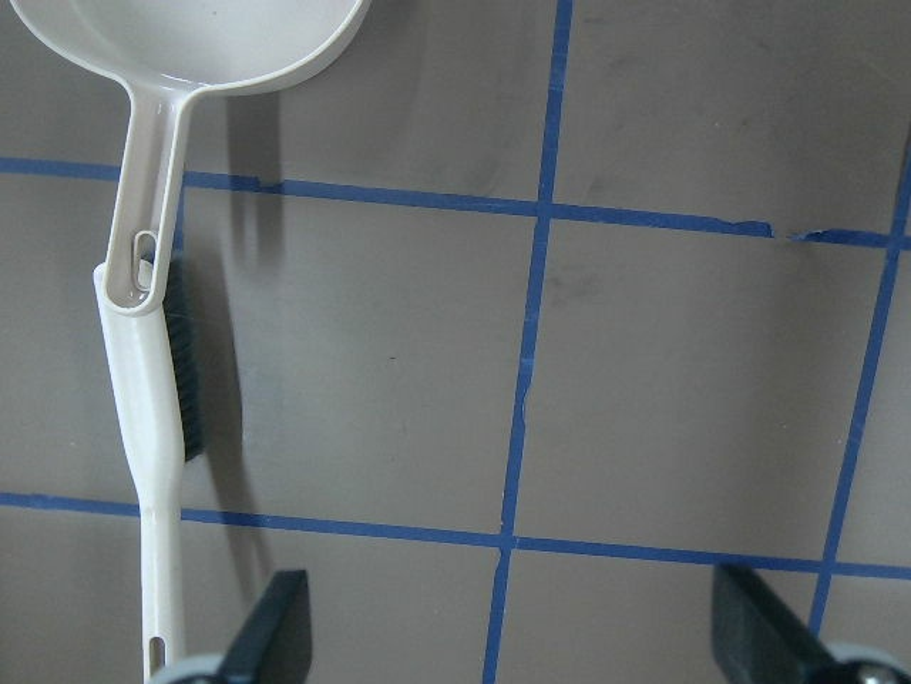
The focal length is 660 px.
Question: In the direction the gripper is pointing, how far off is the white brush handle located at <137, 345>? Roughly is fine. Tell me briefly.
Answer: 24 centimetres in the pointing direction.

Question: I need to line up with the white brush handle located at <137, 345>. How far sideways? Roughly is fine. Tell me briefly.
Answer: For the white brush handle located at <137, 345>: 21 centimetres to the left.

Question: In this camera frame, is the white brush handle located at <137, 345> above or below where the gripper is pointing, i.e. should it move up or down? Tell me briefly.
Answer: Looks like up.

